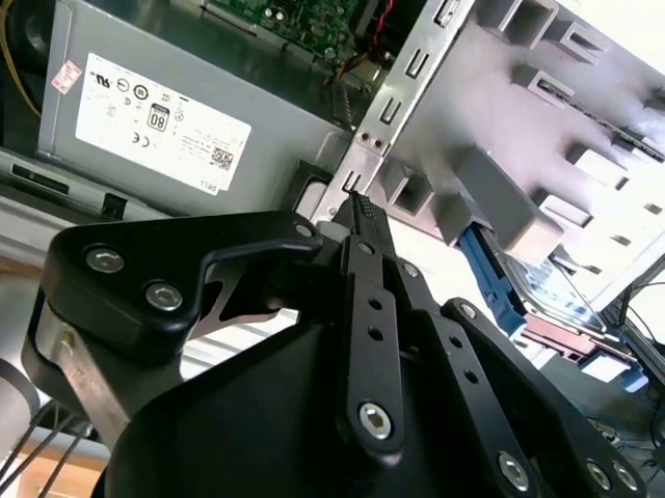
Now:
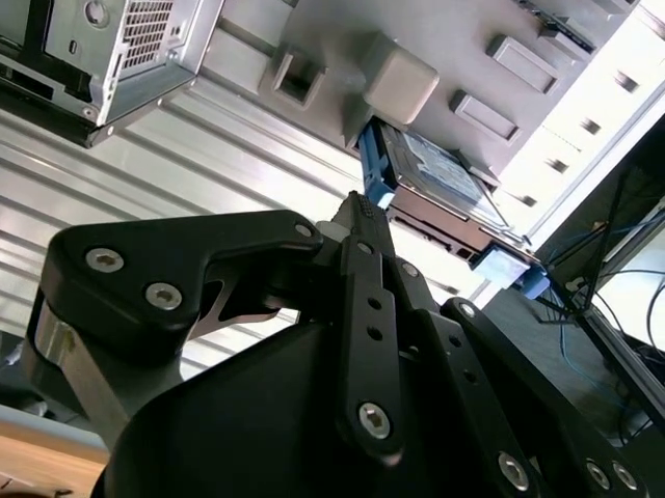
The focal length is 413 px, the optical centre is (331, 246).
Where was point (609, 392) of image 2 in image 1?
[640, 396]
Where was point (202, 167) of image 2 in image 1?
hidden
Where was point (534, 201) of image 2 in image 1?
[599, 270]
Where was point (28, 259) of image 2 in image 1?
hidden
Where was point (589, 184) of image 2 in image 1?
[651, 255]
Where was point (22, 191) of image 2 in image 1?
hidden
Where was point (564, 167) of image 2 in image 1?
[628, 242]
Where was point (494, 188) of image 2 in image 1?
[573, 272]
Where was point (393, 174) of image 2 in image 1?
[519, 300]
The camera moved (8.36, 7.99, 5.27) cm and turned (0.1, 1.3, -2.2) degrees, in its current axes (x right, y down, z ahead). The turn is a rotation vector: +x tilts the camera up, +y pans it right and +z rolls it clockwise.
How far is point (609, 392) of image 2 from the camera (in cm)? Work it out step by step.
Match in image 1: (640, 396)
Lens distortion: small
Corrected for the turn = (640, 396) rotated by (-0.1, -1.3, 2.2) degrees = (620, 406)
Disparity in y = 406 - 392 = 14 px
Pixels from centre = 406 - 246 = 160 px
Depth = (focal length × move down - pixels from centre × move ahead) / disparity = (413 × 7.99 - 160 × 5.27) / 14 = (3299.87 - 843.2) / 14 = 2456.67 / 14 = 175.5 cm
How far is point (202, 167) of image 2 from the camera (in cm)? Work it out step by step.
Match in image 1: hidden, so can't triangulate
Estimated depth ≈ 37.0 cm
